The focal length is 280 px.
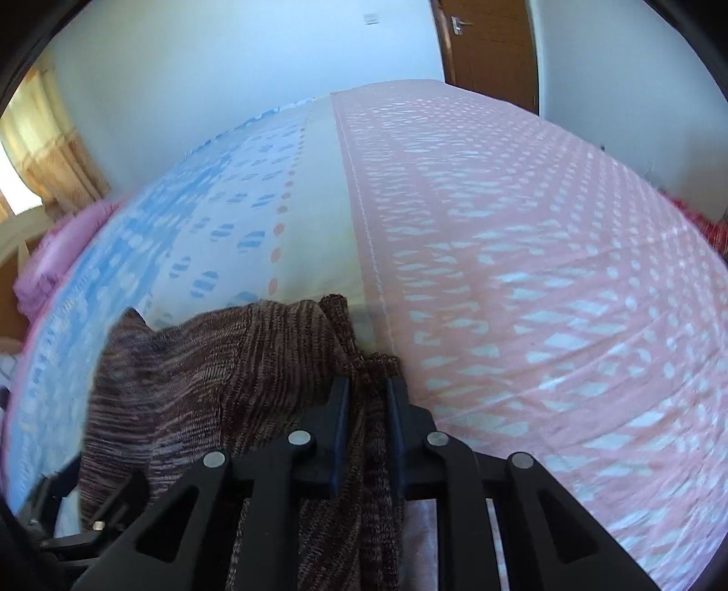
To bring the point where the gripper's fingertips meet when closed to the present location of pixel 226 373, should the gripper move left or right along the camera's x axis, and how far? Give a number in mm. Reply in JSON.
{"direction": "left", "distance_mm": 61}

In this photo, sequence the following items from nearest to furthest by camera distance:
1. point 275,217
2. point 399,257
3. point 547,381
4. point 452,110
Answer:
1. point 547,381
2. point 399,257
3. point 275,217
4. point 452,110

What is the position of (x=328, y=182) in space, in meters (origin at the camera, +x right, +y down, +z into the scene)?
(-0.042, -0.139, 0.272)

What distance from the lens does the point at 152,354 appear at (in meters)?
0.129

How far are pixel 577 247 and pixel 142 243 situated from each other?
1.872 ft

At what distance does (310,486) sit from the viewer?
0.061 metres

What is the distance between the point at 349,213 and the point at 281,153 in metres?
0.268

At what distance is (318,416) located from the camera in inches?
3.36

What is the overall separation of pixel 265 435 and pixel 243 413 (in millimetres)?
13

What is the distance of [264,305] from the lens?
127 millimetres

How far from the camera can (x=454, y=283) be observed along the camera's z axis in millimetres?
155

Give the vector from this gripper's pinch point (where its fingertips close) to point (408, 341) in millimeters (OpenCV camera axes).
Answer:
(20, -22, 11)

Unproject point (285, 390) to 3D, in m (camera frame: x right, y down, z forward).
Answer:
(-0.032, 0.030, 0.103)

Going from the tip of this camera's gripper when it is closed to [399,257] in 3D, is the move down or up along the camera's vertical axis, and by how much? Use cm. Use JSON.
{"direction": "up", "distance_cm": 7.3}

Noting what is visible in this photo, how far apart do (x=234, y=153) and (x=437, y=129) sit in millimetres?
447

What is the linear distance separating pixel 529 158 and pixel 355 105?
1.584ft

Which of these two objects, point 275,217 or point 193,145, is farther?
point 193,145

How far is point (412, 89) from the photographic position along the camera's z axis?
1.910ft

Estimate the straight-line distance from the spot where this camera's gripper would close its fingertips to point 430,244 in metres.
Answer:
0.105

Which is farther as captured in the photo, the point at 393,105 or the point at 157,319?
the point at 393,105

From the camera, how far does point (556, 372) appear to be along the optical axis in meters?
0.108

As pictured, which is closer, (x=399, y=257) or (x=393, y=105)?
(x=399, y=257)

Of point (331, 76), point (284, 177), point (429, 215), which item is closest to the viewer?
point (429, 215)

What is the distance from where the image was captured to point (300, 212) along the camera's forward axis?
24.2cm

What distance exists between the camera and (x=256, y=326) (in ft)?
0.393

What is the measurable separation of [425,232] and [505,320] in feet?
0.287

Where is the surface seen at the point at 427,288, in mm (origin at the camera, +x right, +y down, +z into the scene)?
(34, -14, 158)
